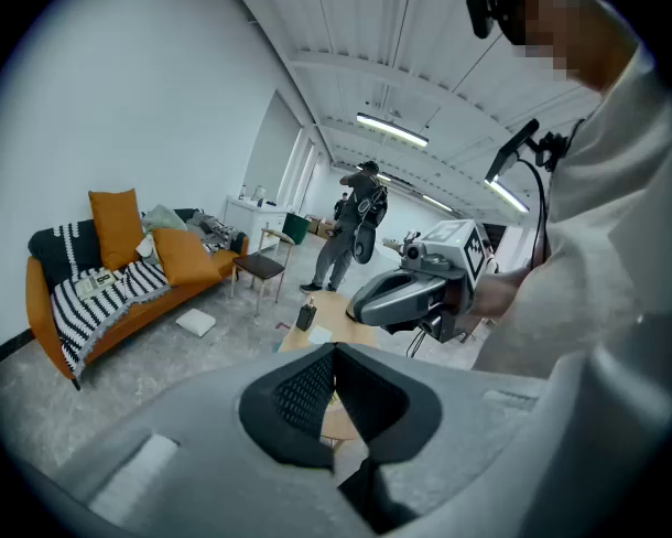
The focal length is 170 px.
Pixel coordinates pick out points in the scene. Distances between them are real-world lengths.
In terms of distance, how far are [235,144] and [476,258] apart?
237.3cm

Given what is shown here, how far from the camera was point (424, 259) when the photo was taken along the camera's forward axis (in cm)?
20.4

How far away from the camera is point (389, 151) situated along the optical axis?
330.7 cm

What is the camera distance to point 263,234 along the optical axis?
1.53 m

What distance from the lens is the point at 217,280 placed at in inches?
43.80

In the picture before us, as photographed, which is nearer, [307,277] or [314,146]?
[307,277]

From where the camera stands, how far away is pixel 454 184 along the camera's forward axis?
3383 mm

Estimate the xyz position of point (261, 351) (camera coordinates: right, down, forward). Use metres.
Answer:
(-0.550, 0.610, 1.111)

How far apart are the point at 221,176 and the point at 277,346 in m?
1.91

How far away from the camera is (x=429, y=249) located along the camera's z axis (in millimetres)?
213

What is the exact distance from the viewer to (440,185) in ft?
12.74

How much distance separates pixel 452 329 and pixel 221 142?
2.27 meters

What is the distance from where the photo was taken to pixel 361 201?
1558 mm

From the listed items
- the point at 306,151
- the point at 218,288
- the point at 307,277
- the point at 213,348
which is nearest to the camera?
the point at 213,348

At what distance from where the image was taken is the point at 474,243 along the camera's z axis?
17.7 centimetres

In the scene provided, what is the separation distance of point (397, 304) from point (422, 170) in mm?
4725

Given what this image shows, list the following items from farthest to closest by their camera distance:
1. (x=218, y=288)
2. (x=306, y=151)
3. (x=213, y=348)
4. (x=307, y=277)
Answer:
1. (x=306, y=151)
2. (x=307, y=277)
3. (x=218, y=288)
4. (x=213, y=348)

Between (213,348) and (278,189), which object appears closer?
(213,348)

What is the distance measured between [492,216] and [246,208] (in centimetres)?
590.2

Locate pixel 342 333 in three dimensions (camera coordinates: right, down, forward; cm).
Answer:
(3.4, 37.3, 92.6)

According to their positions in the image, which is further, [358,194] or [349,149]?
[349,149]

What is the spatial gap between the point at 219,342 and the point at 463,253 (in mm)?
1382

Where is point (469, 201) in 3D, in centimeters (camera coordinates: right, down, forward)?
(385.8, -193.9, 378.7)
